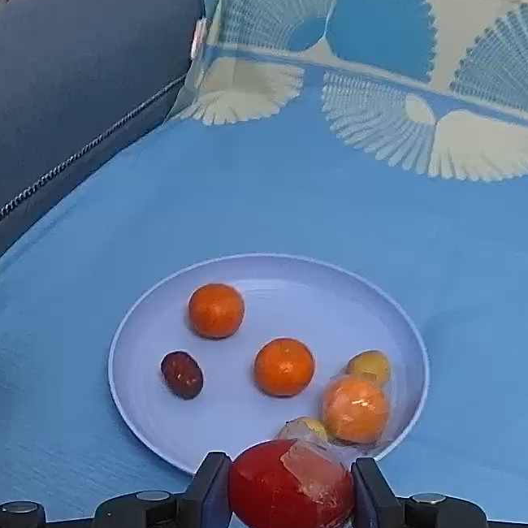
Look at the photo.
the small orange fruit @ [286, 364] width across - 0.037 m.
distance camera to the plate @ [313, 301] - 0.441 m.
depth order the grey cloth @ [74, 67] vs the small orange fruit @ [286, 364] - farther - The grey cloth.
